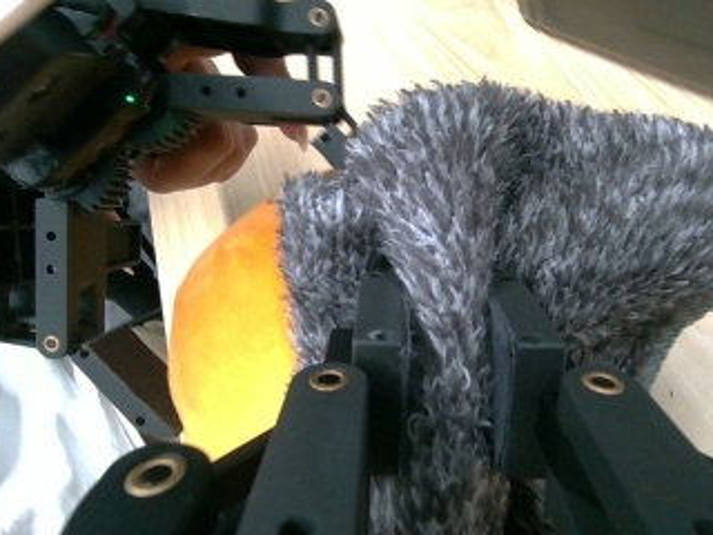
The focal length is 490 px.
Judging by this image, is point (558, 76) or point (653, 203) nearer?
point (653, 203)

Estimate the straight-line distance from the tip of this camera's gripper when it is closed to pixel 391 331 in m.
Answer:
0.04

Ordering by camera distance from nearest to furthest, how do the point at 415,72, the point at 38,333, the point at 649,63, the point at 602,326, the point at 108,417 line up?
the point at 602,326 < the point at 38,333 < the point at 649,63 < the point at 415,72 < the point at 108,417

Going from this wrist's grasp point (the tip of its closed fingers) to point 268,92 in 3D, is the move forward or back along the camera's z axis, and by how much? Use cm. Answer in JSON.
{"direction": "forward", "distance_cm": 2.9}

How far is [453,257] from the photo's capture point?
0.08 meters

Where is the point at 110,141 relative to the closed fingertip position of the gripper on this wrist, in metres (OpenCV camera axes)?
(-0.089, -0.044, 0.036)

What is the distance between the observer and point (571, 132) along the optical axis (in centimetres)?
8.0

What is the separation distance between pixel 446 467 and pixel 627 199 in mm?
53

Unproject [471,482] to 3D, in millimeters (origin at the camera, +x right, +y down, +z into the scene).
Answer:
(19, 35, 78)

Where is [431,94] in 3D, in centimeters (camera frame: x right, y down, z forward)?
(1.2, -2.8, 7.8)

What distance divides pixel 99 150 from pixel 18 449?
25.5 centimetres

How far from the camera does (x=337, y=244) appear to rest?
8.5cm

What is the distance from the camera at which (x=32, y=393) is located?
34.0 centimetres

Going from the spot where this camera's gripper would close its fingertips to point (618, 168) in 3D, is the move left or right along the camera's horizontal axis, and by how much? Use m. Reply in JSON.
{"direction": "right", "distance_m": 0.027}

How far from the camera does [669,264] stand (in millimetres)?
77

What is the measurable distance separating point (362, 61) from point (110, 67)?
0.709ft

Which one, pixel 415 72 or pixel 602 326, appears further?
pixel 415 72

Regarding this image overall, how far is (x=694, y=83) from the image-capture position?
22.6cm

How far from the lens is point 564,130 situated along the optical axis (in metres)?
0.08

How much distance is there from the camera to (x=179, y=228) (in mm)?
313

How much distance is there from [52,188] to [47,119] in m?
0.02

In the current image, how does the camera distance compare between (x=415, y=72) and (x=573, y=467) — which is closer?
(x=573, y=467)

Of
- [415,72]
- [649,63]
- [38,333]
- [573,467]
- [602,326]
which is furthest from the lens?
[415,72]

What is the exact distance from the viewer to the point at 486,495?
0.260 ft

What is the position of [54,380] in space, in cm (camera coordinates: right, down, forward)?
(-20.8, 7.8, 34.8)

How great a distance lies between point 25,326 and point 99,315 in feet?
0.07
